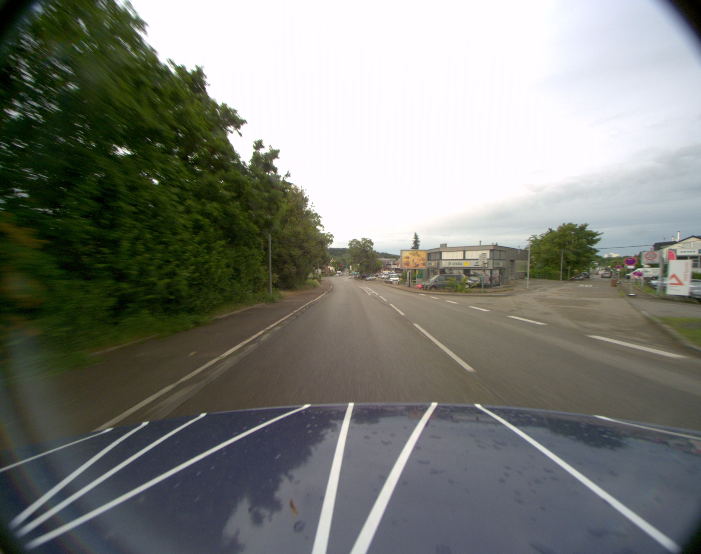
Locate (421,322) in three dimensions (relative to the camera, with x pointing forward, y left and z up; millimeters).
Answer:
(8364, -2357, -1434)

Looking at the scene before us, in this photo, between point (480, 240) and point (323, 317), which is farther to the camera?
point (480, 240)

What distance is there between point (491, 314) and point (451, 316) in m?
1.62

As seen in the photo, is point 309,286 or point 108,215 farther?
point 309,286

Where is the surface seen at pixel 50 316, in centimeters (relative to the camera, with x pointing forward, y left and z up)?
(391, 479, -59)

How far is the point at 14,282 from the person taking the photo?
3.62m

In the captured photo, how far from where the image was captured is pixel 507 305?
12.3 m

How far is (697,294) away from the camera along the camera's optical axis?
16.6 m

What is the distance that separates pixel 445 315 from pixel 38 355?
1043 cm

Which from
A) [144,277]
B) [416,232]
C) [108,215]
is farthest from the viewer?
[416,232]

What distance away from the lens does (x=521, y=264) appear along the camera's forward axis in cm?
4704

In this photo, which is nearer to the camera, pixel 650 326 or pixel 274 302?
pixel 650 326

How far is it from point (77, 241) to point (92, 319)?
1.49 m

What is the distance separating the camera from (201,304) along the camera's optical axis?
26.9 feet

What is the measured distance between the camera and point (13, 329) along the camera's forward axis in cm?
365

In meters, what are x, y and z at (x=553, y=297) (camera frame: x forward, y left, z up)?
(17.48, -14.32, -1.26)

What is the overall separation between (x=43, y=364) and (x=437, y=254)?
147 feet

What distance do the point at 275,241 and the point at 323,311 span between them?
11301 millimetres

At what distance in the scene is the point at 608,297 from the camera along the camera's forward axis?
17.5 metres

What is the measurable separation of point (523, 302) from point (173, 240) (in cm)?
1671

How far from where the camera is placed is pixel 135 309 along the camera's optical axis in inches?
231

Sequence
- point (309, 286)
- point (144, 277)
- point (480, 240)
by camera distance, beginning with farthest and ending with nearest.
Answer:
point (480, 240) > point (309, 286) > point (144, 277)

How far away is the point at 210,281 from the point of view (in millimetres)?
8161
